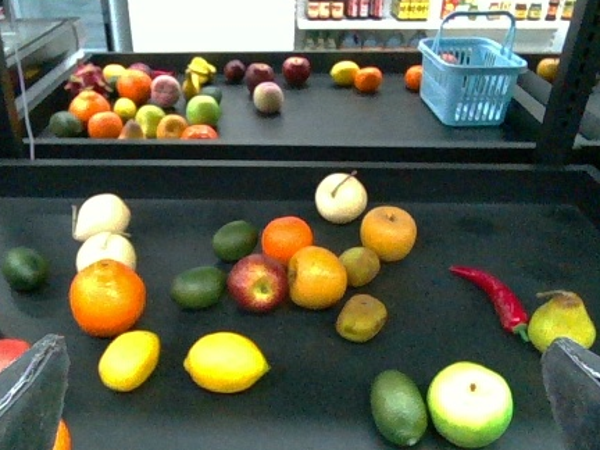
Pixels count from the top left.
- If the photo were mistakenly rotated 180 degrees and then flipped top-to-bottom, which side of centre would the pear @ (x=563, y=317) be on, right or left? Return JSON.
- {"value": "left"}
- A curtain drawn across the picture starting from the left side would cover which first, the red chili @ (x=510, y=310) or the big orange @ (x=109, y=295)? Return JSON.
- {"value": "the big orange"}
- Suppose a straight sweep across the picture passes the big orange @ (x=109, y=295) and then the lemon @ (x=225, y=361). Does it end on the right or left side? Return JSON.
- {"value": "right"}
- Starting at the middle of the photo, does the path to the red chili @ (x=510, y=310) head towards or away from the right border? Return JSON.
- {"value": "towards"}
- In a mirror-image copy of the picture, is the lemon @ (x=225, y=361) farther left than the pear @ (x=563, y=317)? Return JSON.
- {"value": "no"}
